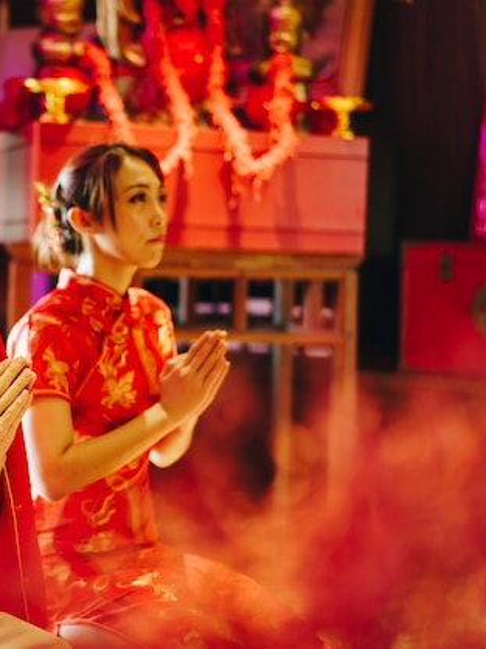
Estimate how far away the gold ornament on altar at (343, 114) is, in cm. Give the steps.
Endpoints: (312, 105), (372, 105)
Real size: about 20.9 cm
Size in the image = 372 - 312 = 60 px
Focal length: about 1200 px
Depth = focal length * real size / size in the image = 1200 * 20.9 / 60 = 418.0 cm
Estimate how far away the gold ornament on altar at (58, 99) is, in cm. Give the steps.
Endpoints: (25, 87), (90, 87)
Real size: about 20.8 cm
Size in the image = 90 - 25 = 65 px
Depth = focal length * real size / size in the image = 1200 * 20.8 / 65 = 384.0 cm
